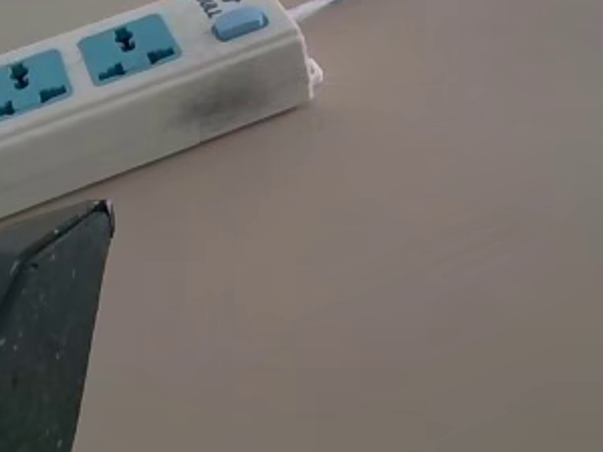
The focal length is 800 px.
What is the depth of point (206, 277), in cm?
26.5
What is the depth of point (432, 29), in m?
0.343
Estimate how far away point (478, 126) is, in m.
0.299
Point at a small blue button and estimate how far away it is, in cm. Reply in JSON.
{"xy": [249, 19], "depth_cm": 29.2}
